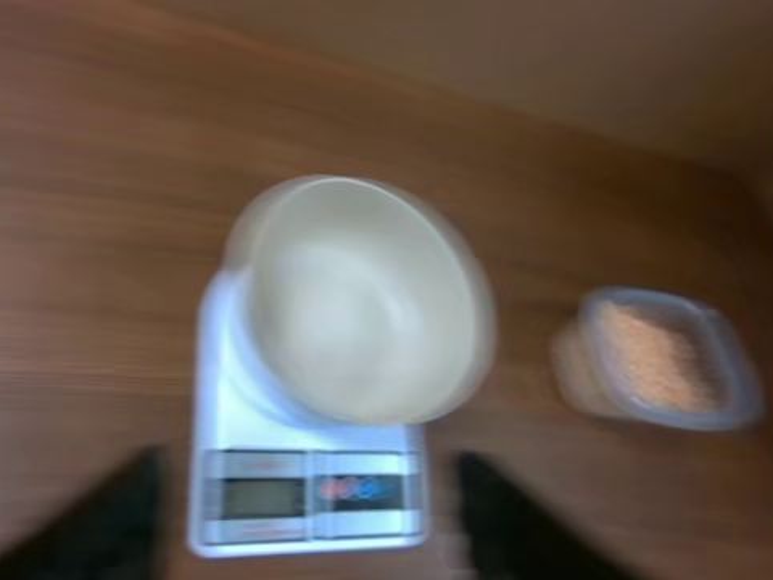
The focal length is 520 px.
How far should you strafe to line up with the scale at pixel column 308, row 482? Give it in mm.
left: 9

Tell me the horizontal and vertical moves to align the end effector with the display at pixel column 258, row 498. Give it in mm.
left: 40, then down: 189

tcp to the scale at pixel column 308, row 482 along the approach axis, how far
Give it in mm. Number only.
181

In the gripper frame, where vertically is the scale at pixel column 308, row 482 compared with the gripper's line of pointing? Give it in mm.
down: 191

